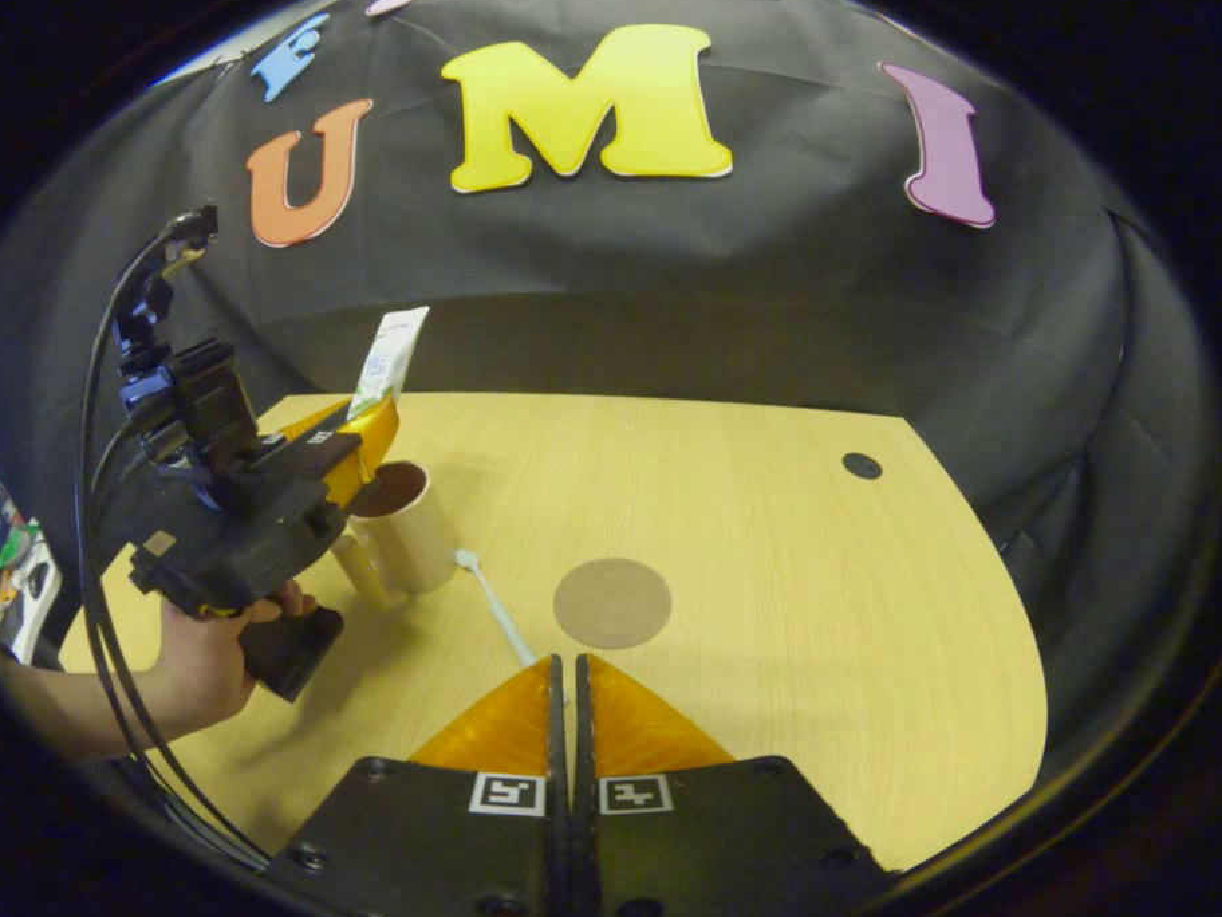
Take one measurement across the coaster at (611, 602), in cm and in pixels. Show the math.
True size: about 9.3 cm
Edges: (554, 603), (671, 603)
Size in the image = 671 - 554 = 117 px
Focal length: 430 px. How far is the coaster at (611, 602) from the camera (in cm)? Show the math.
Distance = focal length * true size / size in the image = 430 * 9.3 / 117 = 34.2 cm
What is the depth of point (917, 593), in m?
0.28
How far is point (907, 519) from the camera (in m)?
0.36
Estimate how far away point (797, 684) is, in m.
0.24
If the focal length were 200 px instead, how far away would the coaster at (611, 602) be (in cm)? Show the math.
Distance = focal length * true size / size in the image = 200 * 9.3 / 117 = 15.9 cm
